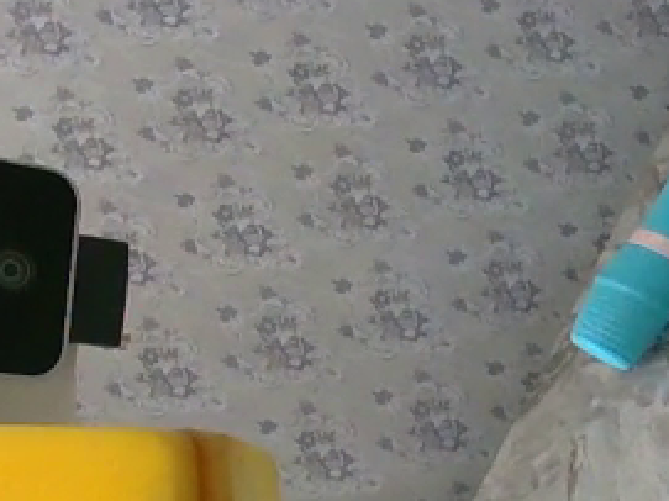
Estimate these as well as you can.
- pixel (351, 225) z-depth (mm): 714
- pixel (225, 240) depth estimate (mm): 697
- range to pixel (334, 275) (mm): 709
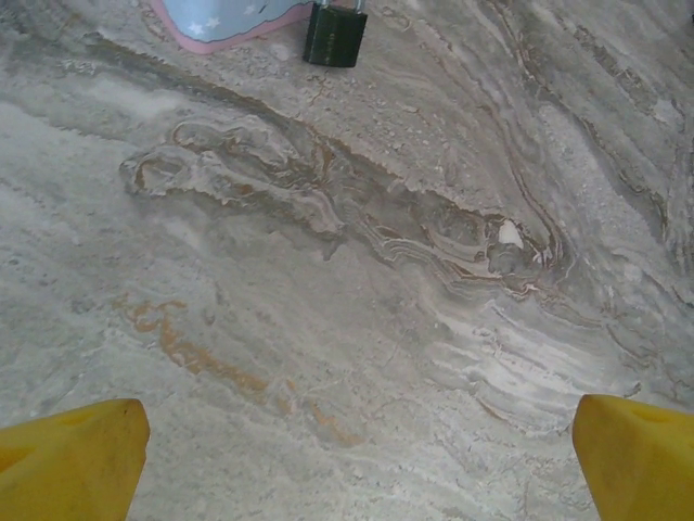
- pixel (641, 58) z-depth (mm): 428
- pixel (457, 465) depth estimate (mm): 222
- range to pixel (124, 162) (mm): 181
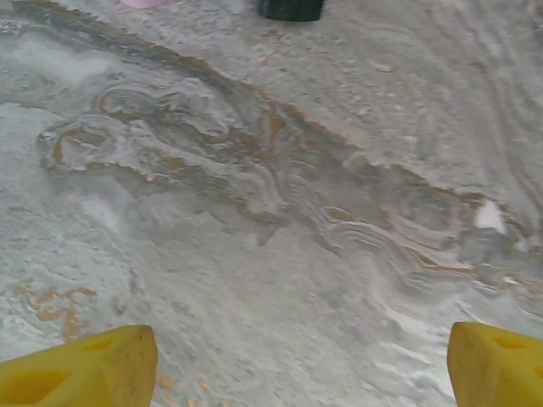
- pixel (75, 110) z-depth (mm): 168
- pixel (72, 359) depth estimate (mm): 76
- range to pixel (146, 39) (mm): 180
